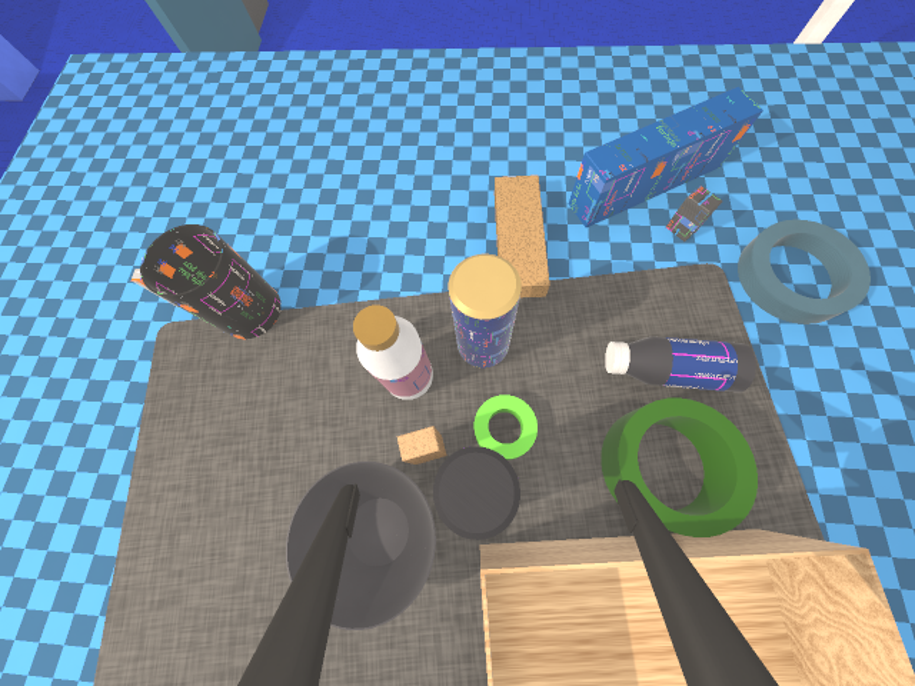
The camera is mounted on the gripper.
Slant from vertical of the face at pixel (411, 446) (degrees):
90
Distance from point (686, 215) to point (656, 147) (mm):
77
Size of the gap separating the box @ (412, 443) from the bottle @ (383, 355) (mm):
42
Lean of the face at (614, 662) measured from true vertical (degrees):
90
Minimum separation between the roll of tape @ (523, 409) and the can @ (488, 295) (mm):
33
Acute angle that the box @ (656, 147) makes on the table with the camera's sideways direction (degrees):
26
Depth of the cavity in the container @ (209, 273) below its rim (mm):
102
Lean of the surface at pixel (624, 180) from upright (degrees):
1
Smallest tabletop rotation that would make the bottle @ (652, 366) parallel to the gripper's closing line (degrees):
7
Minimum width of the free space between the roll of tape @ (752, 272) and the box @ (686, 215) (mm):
51
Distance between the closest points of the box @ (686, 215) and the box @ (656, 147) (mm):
35
